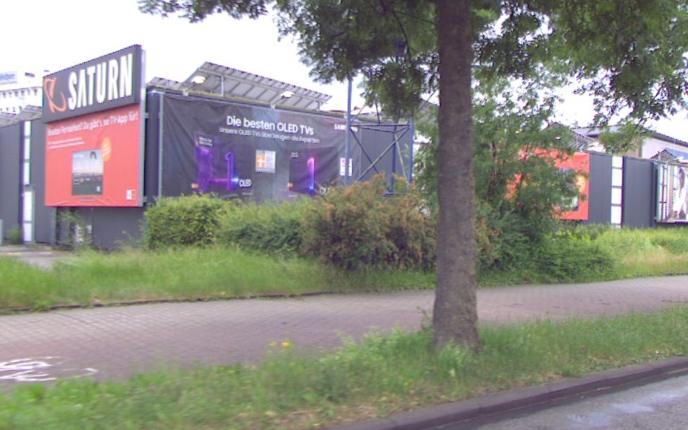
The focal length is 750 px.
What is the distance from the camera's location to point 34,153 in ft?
97.6

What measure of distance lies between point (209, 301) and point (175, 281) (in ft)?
2.95

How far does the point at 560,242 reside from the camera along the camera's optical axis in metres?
18.9

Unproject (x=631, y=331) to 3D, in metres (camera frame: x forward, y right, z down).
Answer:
(9.37, 3.58, 1.40)

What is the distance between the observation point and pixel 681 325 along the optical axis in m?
10.2

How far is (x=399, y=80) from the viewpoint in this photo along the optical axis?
11.2 m

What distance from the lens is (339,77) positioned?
36.8ft

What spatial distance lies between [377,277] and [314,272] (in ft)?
4.55

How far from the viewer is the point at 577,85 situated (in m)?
16.1

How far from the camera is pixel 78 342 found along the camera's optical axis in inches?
325

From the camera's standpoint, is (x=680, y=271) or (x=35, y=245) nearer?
(x=680, y=271)

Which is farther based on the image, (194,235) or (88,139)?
(88,139)

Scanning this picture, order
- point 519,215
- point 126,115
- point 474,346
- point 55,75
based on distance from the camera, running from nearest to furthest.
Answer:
point 474,346 < point 519,215 < point 126,115 < point 55,75

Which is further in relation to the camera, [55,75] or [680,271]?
[55,75]

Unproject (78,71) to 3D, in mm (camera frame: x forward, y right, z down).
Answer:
(24905, -8739, -4543)

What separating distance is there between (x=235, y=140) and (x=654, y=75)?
55.0ft

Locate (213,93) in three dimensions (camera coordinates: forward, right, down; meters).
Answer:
(26.55, -4.58, -4.12)

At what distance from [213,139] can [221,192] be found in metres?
1.60

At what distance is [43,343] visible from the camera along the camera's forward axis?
8.04 meters

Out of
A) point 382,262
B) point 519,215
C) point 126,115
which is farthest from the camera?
point 126,115

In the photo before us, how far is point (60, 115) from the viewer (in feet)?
86.1

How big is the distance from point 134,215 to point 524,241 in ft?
39.2

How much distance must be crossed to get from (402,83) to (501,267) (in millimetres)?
7800
